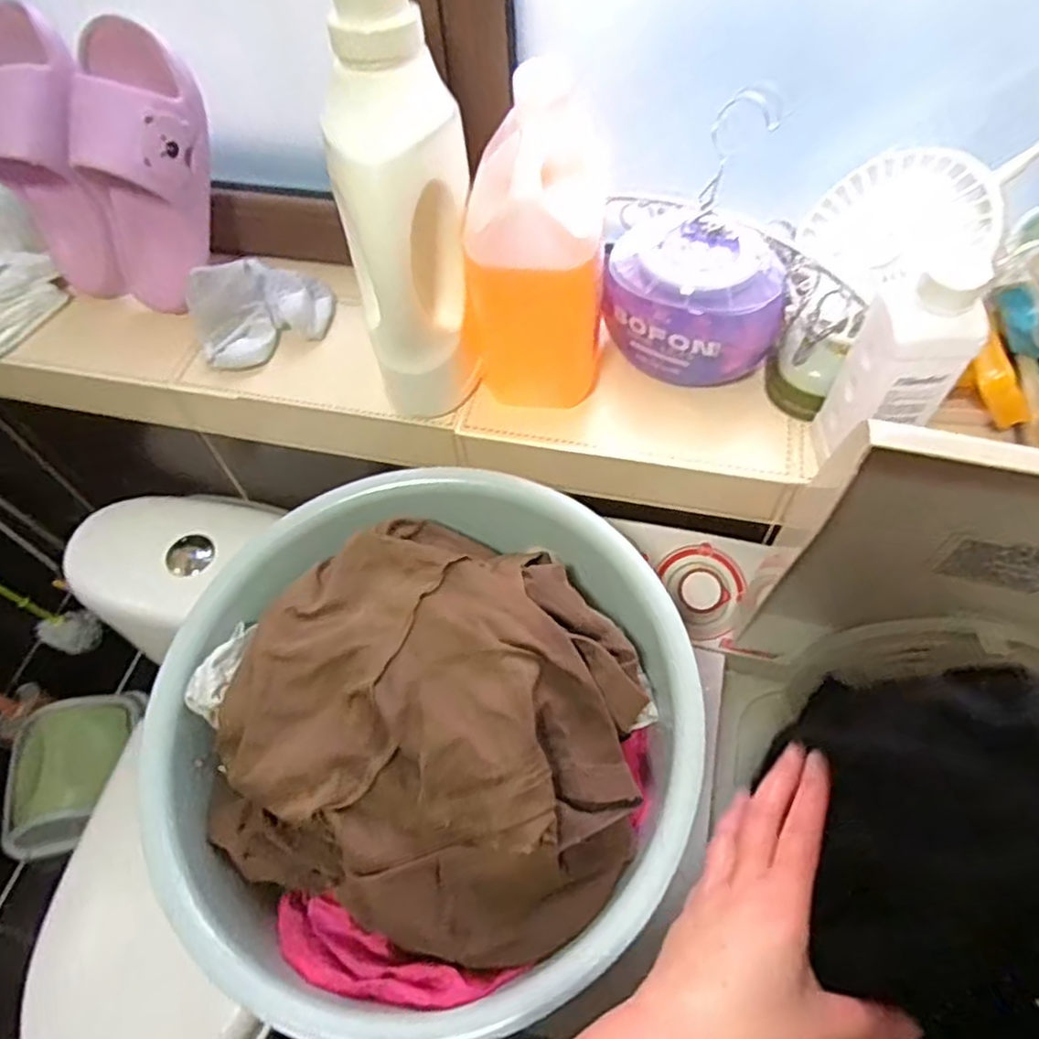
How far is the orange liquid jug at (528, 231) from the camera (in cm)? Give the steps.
Edge pixels: (544, 56), (524, 407)
Real span parallel to the image plane ≈ 29.8 cm
Span in the image = √((544 − 524)² + (407 − 56)²) = 352 px
Focal length ≈ 700 px
Depth = focal length × real span ÷ span in the image = 700 × 29.8 ÷ 352 = 59.3 cm
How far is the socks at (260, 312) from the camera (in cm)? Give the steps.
Edge pixels: (188, 309), (336, 309)
Real span parallel to the image plane ≈ 15.1 cm
Span in the image = 336 − 188 = 148 px
Depth = focal length × real span ÷ span in the image = 700 × 15.1 ÷ 148 = 71.4 cm
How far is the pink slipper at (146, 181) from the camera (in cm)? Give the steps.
Edge pixels: (139, 22), (139, 301)
Real span parallel to the image plane ≈ 27.1 cm
Span in the image = 301 − 22 = 279 px
Depth = focal length × real span ÷ span in the image = 700 × 27.1 ÷ 279 = 68.0 cm
